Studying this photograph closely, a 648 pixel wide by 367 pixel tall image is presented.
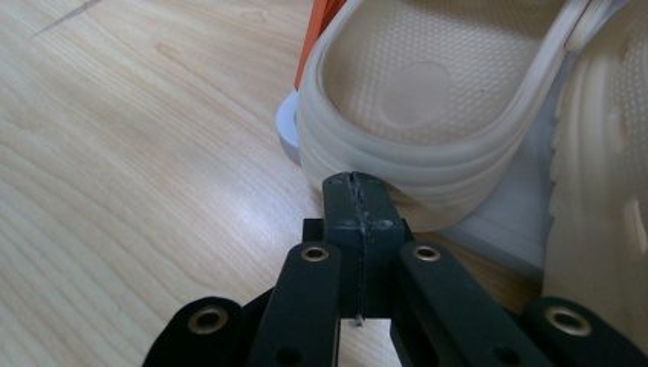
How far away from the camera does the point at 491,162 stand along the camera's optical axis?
0.108 metres

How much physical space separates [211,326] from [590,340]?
61mm

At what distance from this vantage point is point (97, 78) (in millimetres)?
212

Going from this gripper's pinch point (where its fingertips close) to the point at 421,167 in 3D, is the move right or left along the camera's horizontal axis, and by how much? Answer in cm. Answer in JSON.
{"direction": "right", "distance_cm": 2.1}

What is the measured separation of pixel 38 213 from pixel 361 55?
0.569ft

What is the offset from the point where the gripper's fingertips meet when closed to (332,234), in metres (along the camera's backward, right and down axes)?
(0.035, -0.007, 0.005)

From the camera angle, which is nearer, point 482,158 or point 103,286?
point 482,158

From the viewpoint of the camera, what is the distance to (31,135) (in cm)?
19.1

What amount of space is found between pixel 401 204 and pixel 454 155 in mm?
22

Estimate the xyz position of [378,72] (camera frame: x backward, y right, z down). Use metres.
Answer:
(-0.133, 0.022, -0.044)

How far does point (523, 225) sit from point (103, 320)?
0.579 ft

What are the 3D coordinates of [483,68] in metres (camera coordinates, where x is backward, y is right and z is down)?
(-0.132, 0.064, -0.046)

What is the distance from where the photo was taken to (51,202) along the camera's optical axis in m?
0.167

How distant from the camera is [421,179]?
0.103 m

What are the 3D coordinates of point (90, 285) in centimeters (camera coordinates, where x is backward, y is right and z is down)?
(-14.4, -10.2, 4.5)

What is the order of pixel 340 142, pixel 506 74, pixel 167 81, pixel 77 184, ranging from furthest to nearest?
pixel 167 81 > pixel 77 184 > pixel 506 74 > pixel 340 142

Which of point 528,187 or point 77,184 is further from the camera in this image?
point 77,184

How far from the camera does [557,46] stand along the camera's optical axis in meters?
0.105

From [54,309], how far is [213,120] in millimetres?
114

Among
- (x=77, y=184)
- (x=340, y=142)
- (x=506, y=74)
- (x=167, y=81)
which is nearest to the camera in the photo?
(x=340, y=142)

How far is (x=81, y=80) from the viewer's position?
21.2 centimetres

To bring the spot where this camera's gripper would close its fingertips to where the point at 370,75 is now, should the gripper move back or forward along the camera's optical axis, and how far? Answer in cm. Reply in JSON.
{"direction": "forward", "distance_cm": 1.8}

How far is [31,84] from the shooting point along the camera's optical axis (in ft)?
0.701

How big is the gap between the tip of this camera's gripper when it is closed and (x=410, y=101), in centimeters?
4.8

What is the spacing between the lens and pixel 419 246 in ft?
0.245

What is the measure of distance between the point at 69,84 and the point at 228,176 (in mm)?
137

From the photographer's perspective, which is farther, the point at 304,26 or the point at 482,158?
the point at 304,26
